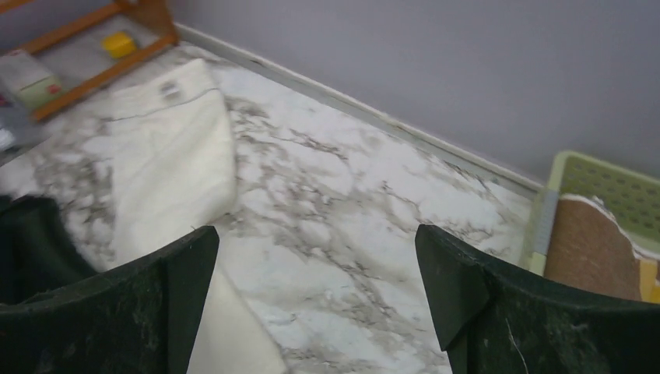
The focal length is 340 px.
I'd like the distance from the camera to the point at (622,266). Measure in millimetres. Leave out the unit.
339
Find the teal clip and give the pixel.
Not visible
How much distance separates the camera from the point at (517,342)? Measure in millimetres. Leave out the unit.
71
Taking depth into account, what's the distance between the green basket @ (615,187) and the point at (626,267)? Measure in millimetres. Leave out the unit.
92
